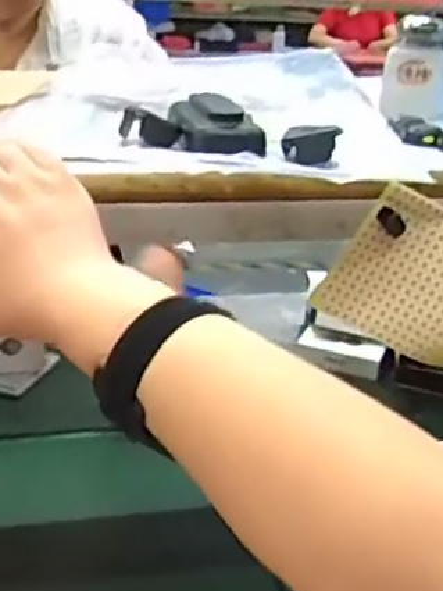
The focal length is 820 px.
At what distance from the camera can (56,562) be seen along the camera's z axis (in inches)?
36.26

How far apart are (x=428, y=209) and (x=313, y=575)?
298 millimetres

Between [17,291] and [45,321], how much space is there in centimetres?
2.3

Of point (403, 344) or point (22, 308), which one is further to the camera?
point (403, 344)

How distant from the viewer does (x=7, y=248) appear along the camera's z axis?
41.2 cm

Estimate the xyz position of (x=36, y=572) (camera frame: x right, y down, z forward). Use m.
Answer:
(-0.211, 0.314, 0.921)

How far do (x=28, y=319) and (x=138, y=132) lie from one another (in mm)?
189

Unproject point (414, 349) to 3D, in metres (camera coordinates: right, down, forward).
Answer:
(0.132, 0.037, 0.583)

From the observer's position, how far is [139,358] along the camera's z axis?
368 millimetres

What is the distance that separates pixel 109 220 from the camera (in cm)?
48.8

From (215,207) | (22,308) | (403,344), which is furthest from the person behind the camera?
(403,344)

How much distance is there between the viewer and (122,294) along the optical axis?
39.0cm

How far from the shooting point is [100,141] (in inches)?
21.24

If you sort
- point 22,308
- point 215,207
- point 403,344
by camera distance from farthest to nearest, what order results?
1. point 403,344
2. point 215,207
3. point 22,308

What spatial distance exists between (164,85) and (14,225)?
377 mm

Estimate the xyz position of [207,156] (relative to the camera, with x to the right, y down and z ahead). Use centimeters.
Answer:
(-0.9, -8.6, 50.6)

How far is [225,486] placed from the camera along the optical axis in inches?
13.61

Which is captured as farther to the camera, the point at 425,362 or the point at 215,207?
the point at 425,362

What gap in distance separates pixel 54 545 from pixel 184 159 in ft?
1.89

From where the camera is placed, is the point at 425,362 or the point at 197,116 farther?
the point at 425,362

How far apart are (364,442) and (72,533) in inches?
26.40

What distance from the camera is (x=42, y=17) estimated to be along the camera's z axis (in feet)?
3.56

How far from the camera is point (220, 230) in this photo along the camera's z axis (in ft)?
1.68
